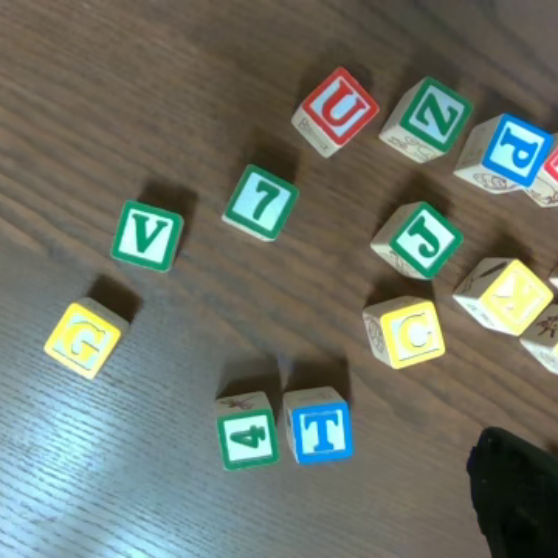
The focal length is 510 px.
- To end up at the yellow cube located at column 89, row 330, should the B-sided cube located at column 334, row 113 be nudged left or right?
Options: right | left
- left
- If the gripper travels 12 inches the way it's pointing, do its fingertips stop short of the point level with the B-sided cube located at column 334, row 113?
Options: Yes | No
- No
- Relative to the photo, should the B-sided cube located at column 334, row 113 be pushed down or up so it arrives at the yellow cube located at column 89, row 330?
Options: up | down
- down
